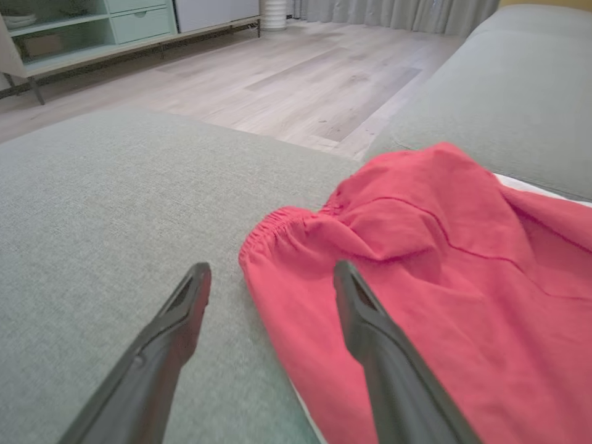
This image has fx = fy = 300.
Q: I need to know: is the bare grey cushion at pixel (26, 246) nearer the camera than point (573, 146) is? Return a boolean.
A: true
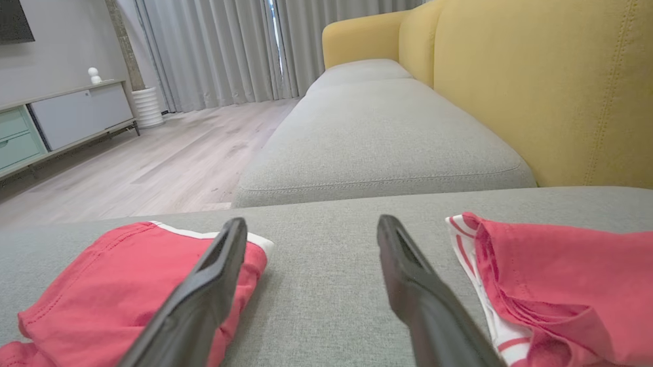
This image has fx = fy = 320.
Q: I need to know: is the yellow backrest at pixel (595, 69) nearer the camera than point (636, 361) is? Return a boolean.
A: false
